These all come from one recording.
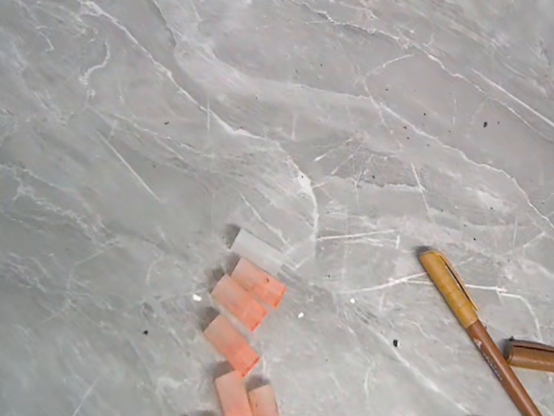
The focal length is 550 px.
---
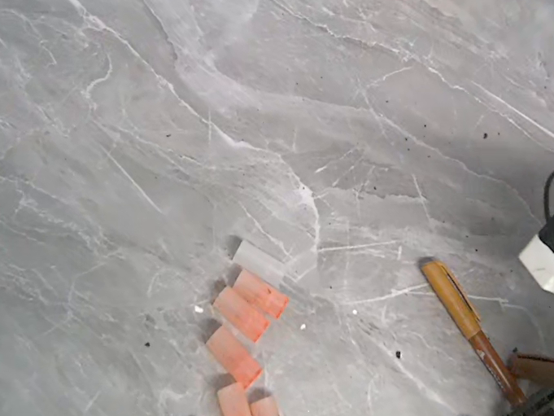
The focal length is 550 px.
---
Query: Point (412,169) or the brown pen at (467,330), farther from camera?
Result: Point (412,169)
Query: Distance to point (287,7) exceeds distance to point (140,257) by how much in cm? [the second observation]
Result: 13 cm
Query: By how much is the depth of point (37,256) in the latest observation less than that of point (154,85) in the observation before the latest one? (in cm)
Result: 7 cm
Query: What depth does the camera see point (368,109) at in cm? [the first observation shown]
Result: 46 cm
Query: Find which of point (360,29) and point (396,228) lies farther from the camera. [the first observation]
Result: Point (360,29)
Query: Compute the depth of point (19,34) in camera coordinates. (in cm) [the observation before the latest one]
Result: 41 cm
